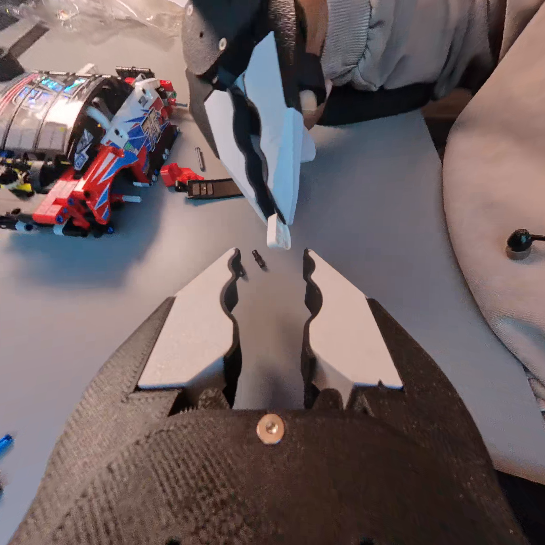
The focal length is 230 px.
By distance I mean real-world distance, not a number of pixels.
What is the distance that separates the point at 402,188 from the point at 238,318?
208 millimetres

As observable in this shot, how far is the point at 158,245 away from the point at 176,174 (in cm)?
8.4

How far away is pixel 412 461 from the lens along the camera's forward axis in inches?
1.79

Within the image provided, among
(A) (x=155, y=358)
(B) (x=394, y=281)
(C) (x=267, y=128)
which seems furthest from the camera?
(B) (x=394, y=281)

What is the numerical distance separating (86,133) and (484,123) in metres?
0.34

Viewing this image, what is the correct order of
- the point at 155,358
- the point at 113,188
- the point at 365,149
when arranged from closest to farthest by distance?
the point at 155,358 < the point at 113,188 < the point at 365,149

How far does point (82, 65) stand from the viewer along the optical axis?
0.34 metres

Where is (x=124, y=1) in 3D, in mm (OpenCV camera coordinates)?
(-216, -395, 333)

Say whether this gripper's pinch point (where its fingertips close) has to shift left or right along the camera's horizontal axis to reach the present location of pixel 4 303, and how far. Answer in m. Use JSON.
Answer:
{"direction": "left", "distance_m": 0.208}

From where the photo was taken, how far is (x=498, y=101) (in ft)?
0.66

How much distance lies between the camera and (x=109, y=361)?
6.9cm

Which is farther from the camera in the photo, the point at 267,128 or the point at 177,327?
the point at 267,128

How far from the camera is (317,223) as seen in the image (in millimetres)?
213

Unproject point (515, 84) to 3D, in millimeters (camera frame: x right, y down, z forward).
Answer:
(200, -155, 188)

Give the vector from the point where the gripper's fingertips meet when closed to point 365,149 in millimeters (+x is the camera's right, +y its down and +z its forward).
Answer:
(105, -125, 107)

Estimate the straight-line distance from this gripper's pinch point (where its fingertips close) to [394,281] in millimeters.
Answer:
108

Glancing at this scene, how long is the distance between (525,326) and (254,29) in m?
0.25

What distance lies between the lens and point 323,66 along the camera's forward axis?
0.22 m

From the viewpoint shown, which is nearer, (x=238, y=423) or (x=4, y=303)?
(x=238, y=423)

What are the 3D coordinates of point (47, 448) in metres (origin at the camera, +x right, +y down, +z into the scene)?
(-0.136, 0.106, 0.138)

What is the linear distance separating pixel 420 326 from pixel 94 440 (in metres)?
0.19

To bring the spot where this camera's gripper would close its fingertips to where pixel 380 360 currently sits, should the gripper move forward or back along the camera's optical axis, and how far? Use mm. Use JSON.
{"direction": "back", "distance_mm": 83}

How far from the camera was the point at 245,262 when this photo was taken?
0.639ft

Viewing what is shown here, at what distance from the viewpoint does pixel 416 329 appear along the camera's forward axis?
0.557ft

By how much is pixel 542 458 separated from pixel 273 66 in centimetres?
27.5

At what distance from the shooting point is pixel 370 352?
0.07m

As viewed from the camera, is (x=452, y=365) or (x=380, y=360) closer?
(x=380, y=360)
